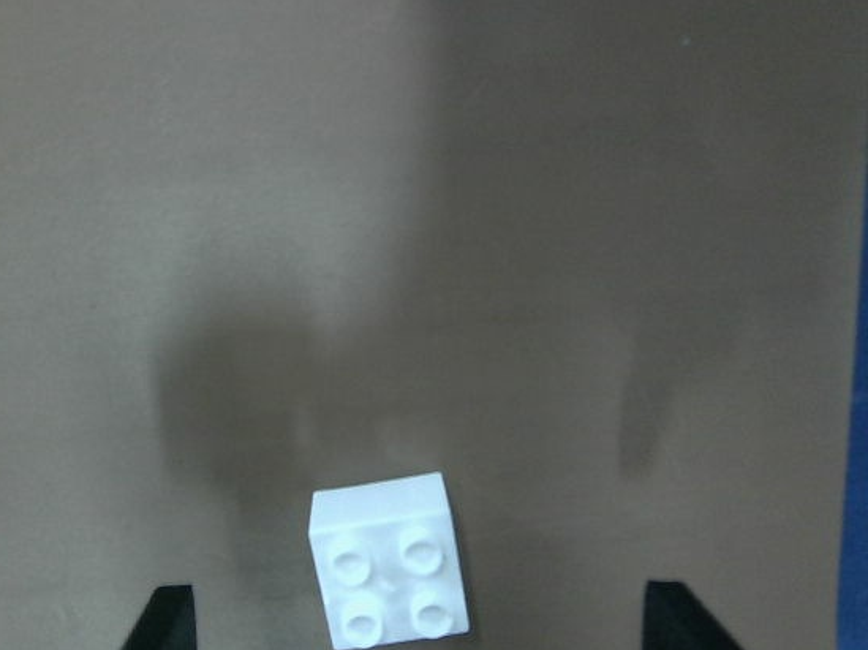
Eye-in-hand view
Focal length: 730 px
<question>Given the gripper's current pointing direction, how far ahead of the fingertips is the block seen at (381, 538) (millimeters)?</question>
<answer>Estimated 6 millimeters.</answer>
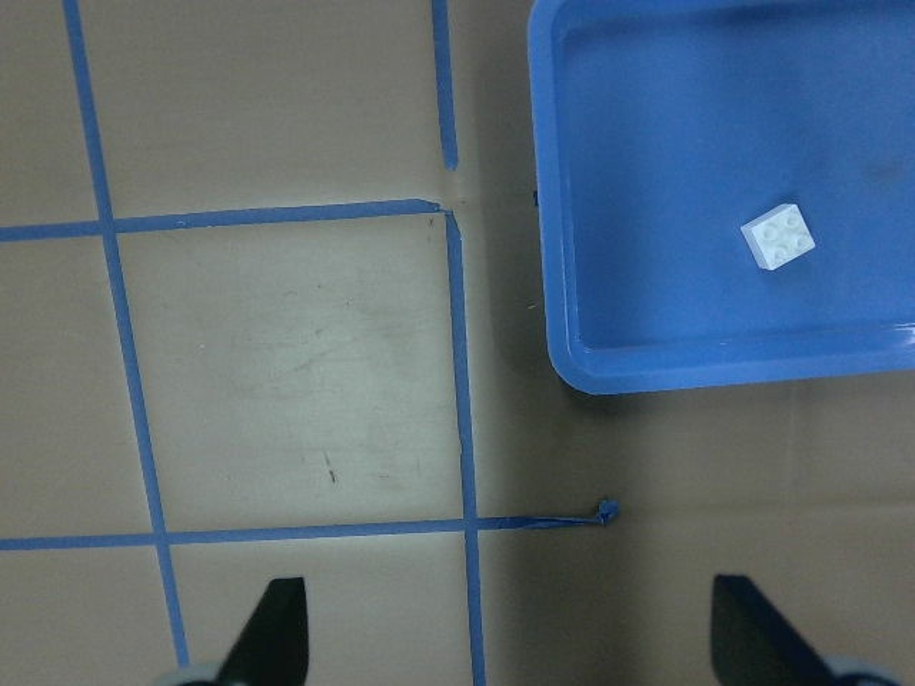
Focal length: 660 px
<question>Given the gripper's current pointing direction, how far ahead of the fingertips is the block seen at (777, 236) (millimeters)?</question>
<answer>Estimated 285 millimeters.</answer>
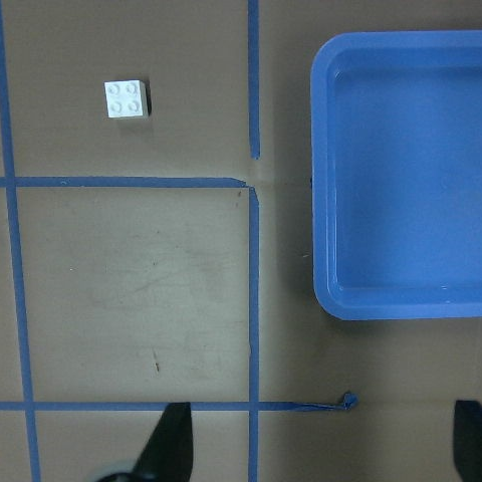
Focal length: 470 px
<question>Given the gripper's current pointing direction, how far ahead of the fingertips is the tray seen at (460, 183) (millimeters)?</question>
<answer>Estimated 319 millimeters.</answer>
